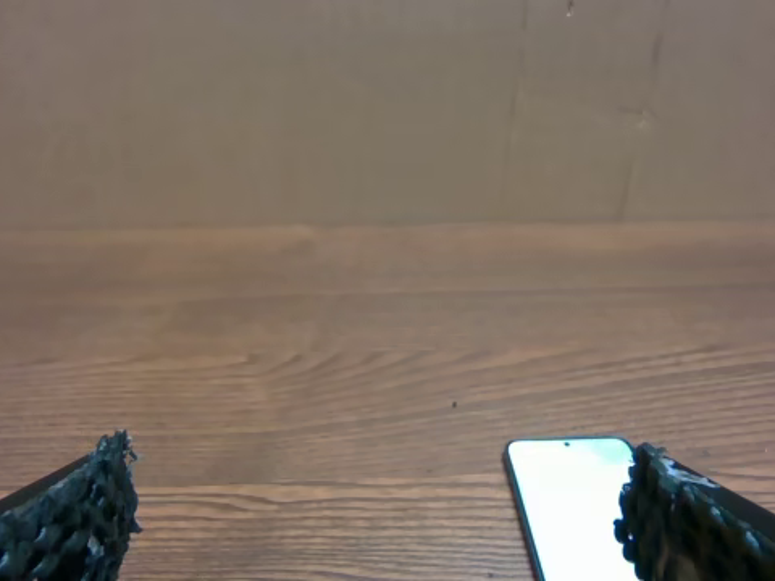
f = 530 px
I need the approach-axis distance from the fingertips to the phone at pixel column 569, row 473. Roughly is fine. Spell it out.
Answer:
one hundred forty-eight millimetres
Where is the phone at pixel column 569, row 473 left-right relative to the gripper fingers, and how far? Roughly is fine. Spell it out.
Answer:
one hundred three millimetres right
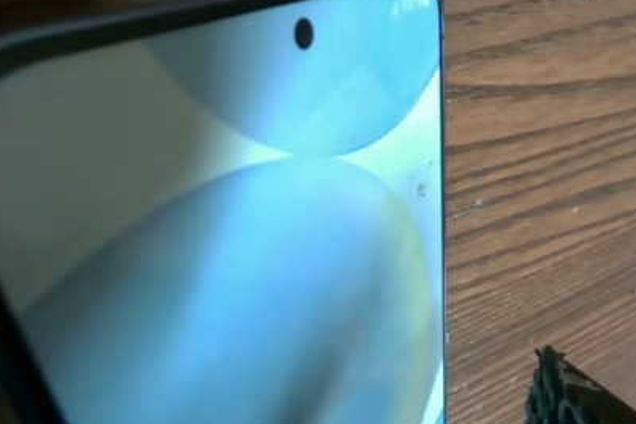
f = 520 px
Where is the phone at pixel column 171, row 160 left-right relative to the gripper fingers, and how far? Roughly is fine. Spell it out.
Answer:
twenty-seven millimetres left
